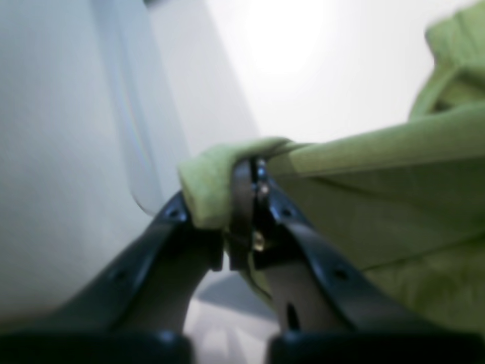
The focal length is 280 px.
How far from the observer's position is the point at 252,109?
0.443m

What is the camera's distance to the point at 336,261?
6.7 centimetres

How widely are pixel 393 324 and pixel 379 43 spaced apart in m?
0.467

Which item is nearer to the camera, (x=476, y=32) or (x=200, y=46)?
(x=476, y=32)

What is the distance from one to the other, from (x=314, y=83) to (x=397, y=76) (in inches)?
4.43

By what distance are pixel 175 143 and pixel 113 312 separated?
416 millimetres

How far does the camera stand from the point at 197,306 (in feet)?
1.237

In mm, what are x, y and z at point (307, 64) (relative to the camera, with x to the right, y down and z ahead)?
(103, -186, 438)

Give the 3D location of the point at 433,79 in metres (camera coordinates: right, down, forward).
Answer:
(0.252, -0.135, 0.368)

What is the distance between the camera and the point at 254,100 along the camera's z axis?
1.468 feet

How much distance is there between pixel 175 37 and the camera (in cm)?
54.1

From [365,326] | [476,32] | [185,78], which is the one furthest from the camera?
[185,78]

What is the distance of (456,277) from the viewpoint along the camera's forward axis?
284mm

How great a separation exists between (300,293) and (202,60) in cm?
50.8

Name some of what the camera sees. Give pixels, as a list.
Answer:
- t-shirt (410, 167)
- grey angled panel (6, 152)

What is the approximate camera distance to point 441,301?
281 mm

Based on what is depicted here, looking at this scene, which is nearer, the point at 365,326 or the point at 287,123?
the point at 365,326

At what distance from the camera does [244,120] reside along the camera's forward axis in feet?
1.446
